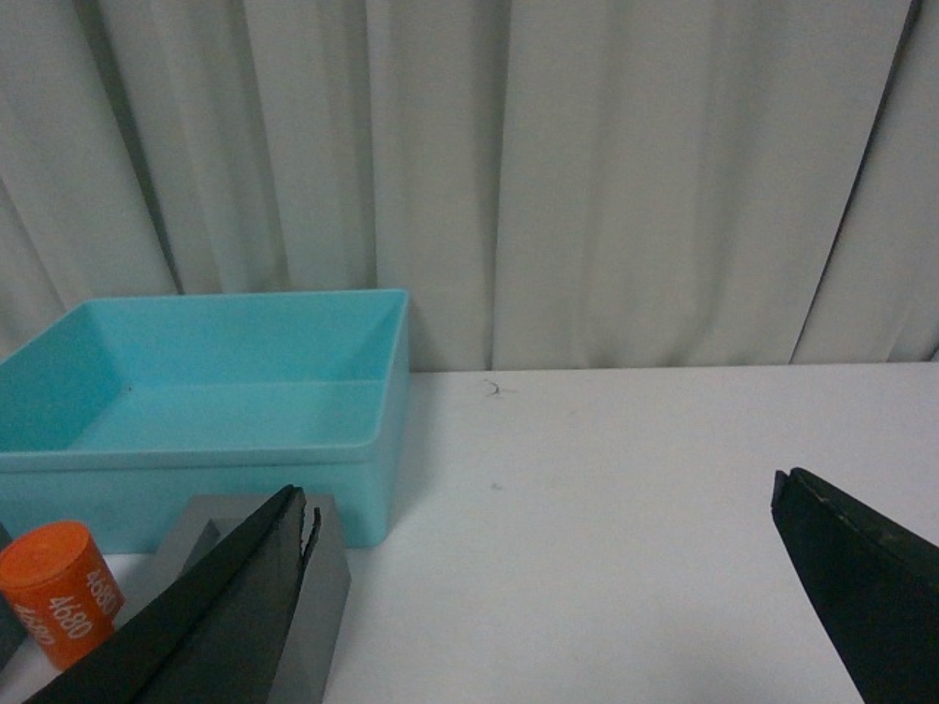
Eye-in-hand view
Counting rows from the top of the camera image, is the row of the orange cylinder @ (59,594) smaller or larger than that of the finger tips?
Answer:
Larger.
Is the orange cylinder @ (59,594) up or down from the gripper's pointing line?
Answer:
Down.
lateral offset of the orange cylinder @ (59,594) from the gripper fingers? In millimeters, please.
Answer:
Left: 232 millimeters.
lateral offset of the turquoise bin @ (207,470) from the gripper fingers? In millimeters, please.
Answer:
Left: 176 millimeters.
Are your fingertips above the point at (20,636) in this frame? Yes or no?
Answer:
Yes.
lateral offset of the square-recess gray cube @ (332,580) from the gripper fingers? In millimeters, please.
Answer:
Left: 92 millimeters.
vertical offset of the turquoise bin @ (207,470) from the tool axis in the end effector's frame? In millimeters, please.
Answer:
Down: 176 millimeters.
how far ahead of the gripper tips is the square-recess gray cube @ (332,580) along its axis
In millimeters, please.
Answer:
162 millimeters.
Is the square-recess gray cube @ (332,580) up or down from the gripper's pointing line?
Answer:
Down.
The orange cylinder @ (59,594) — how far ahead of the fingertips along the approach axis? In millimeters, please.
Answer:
132 millimeters.
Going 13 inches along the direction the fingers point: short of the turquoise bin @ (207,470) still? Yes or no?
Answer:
No.
